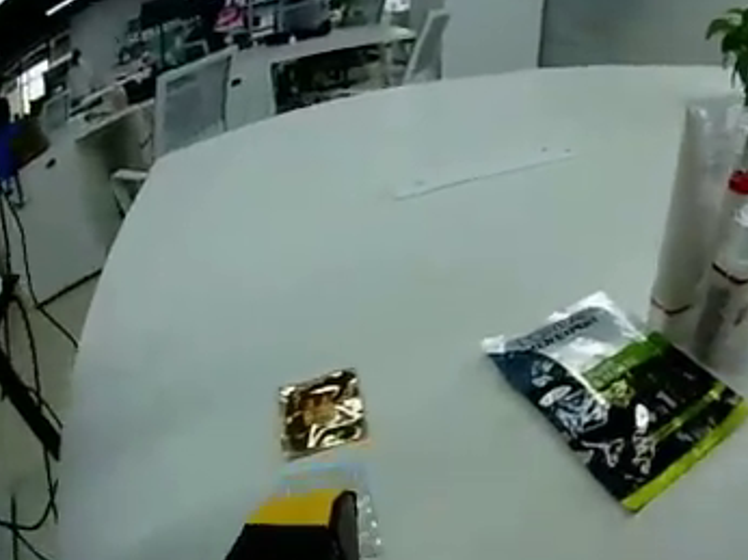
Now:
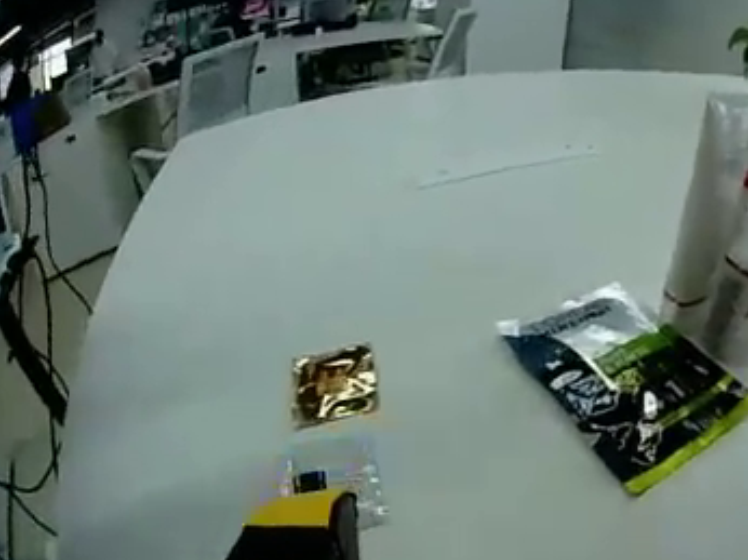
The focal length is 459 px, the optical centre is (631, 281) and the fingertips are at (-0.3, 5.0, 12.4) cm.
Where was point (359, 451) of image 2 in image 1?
[350, 479]
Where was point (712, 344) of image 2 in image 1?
[701, 353]
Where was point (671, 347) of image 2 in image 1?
[660, 355]
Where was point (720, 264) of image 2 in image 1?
[707, 272]
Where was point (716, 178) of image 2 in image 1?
[699, 184]
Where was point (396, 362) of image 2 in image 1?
[382, 385]
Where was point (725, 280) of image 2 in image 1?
[712, 287]
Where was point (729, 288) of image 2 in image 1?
[717, 296]
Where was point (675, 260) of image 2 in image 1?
[661, 266]
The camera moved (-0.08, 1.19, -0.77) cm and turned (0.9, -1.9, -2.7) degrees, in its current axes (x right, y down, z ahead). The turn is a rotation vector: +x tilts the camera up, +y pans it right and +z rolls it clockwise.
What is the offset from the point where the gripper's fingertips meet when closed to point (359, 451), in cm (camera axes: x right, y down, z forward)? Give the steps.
In image 1: (350, 479)
Lens distortion: too large to triangulate
Depth ~ 22.6 cm
Right of the camera ~ -16.3 cm
Down from the camera ~ 10.2 cm
From the fingertips = (right, down, depth) - fingertips = (-16.3, 10.2, 22.6) - (-0.3, 5.0, 12.4) = (-16.0, 5.2, 10.2) cm
Is that point where the fingertips would close? no
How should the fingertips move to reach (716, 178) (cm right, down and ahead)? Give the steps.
In image 1: (699, 184)
Lens distortion: small
Corrected for the turn = (699, 184) rotated by (-0.9, 1.9, 2.7) degrees = (719, 195)
Shift in y = 195 - 178 = 17 px
Pixels from centre = 195 - 281 = -86 px
Depth = (focal length * move down - pixels from centre * move ahead) / shift = (459 * 1.19 - (-86) * (-0.77)) / 17 = (546.21 - 66.22) / 17 = 479.99 / 17 = 28.2 cm
Right of the camera ~ 5.4 cm
Down from the camera ~ -6.5 cm
From the fingertips = (right, down, depth) - fingertips = (5.4, -6.5, 28.2) - (-0.3, 5.0, 12.4) = (5.7, -11.5, 15.8) cm
Is that point where the fingertips would close? no
